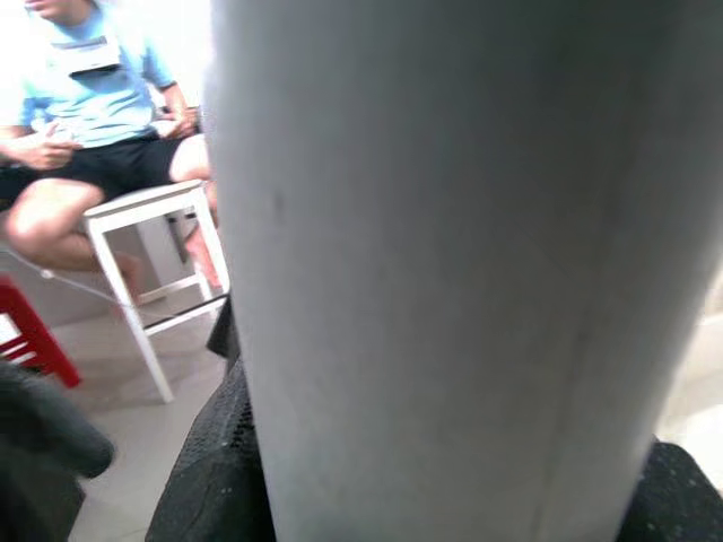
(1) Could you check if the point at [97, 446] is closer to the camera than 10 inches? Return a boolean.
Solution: True
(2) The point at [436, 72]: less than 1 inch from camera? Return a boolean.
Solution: False
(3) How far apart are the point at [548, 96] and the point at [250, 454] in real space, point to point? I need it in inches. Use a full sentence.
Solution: Between the point at [548, 96] and the point at [250, 454], the distance is 2 inches.
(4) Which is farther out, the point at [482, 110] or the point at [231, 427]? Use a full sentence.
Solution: Of the point at [482, 110] and the point at [231, 427], the one sitting further away is the point at [231, 427].
